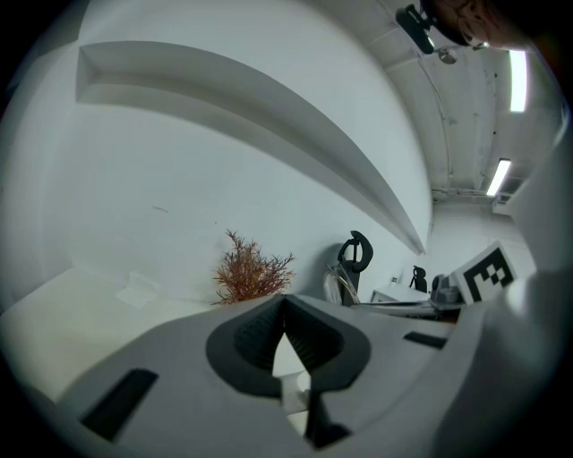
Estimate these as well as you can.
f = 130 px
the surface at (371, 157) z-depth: 50.8 centimeters
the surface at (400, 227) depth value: 130.6 centimeters
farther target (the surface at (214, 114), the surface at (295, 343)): the surface at (214, 114)
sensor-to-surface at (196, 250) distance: 36.7 centimeters
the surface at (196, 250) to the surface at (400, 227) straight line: 186.9 centimeters
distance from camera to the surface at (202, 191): 35.6 centimeters
